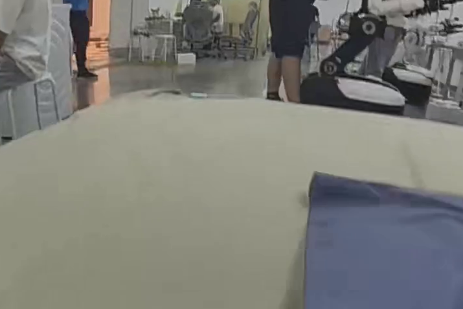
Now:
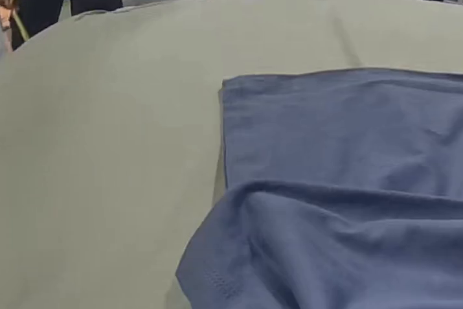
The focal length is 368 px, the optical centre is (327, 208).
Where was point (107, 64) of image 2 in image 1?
[186, 155]
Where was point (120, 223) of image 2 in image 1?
out of view
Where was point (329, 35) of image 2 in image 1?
[401, 166]
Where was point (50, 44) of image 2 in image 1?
[125, 113]
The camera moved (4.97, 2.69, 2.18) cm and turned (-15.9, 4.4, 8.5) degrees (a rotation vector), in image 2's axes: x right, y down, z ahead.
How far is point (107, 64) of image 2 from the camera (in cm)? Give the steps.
Match in image 1: (186, 155)
Lens distortion: too large to triangulate
Depth by eye: about 44.7 cm
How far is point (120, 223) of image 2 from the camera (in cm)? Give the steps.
Match in image 1: out of view, so can't triangulate
Depth by eye: about 21.1 cm
